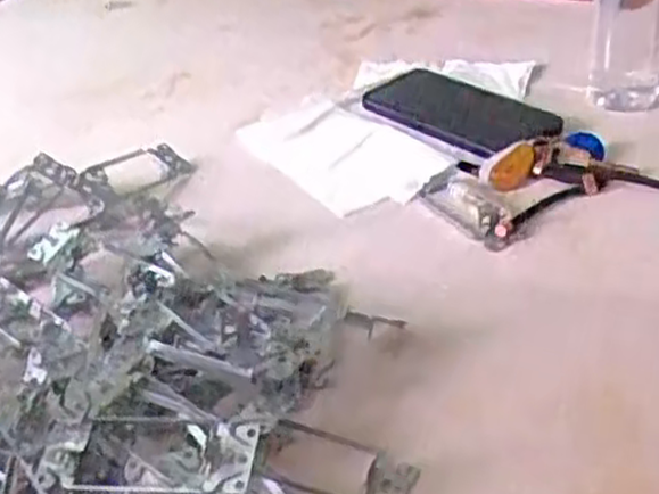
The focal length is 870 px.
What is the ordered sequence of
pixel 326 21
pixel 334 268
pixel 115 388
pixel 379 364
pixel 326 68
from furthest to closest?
pixel 326 21
pixel 326 68
pixel 334 268
pixel 379 364
pixel 115 388

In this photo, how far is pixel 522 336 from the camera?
501 millimetres

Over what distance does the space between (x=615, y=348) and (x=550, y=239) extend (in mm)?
91

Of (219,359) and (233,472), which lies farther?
(219,359)

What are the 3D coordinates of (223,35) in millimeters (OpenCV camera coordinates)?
(-102, -204, 839)

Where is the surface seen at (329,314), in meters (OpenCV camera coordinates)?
(0.000, 0.038, 0.480)

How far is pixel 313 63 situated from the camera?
0.794 metres

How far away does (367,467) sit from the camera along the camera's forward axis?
0.429 metres

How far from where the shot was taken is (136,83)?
80.3cm

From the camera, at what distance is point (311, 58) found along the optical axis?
0.803 meters

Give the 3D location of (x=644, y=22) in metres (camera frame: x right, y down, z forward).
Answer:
(0.289, -0.206, 0.784)

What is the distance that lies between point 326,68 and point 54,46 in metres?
0.287

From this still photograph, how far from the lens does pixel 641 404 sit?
462 millimetres

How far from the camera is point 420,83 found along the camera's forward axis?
730 mm

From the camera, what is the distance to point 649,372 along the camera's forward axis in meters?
0.478

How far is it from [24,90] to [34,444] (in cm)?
50.7

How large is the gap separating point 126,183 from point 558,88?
36.3 centimetres

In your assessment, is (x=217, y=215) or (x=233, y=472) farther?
(x=217, y=215)

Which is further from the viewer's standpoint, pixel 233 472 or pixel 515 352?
pixel 515 352

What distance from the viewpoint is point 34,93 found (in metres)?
0.821

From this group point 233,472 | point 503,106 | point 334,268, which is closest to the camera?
point 233,472

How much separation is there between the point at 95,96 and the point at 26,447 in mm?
472
